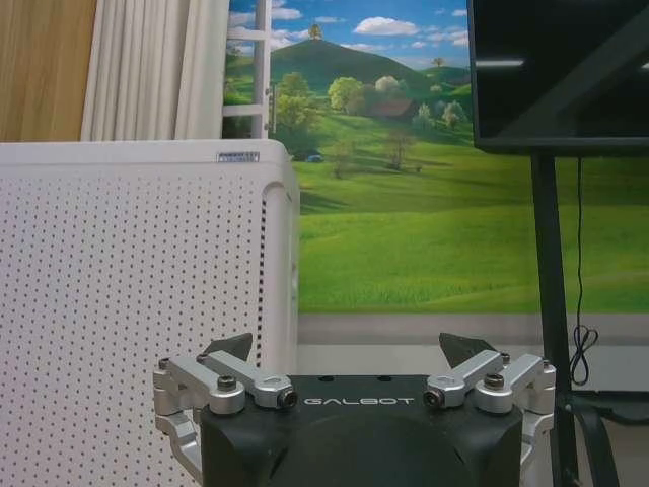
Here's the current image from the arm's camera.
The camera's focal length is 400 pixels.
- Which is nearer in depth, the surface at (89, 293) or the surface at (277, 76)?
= surface at (89, 293)
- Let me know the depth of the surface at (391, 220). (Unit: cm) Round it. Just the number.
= 114
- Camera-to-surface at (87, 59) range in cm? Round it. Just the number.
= 109
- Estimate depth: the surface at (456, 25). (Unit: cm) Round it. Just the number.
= 121
